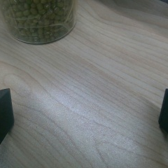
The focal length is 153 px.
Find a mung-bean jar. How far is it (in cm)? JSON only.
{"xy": [36, 19], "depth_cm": 11.3}
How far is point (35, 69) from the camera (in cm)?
12.0
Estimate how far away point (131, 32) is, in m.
0.14
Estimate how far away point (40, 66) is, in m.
0.12
